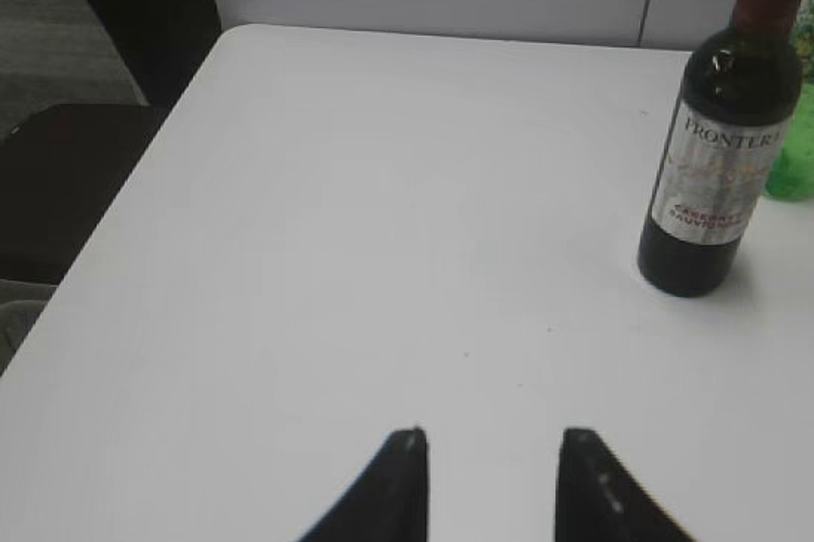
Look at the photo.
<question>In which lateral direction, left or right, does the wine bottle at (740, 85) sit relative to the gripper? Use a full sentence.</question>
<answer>To bring the tool in line with the wine bottle at (740, 85), nudge it right.</answer>
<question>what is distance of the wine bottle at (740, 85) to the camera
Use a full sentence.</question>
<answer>Judging by eye, the wine bottle at (740, 85) is 35.3 centimetres from the camera.</answer>
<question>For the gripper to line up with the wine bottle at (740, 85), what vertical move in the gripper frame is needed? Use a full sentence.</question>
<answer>The end-effector-frame vertical offset from the gripper line to the wine bottle at (740, 85) comes out to 4.1 centimetres up.</answer>
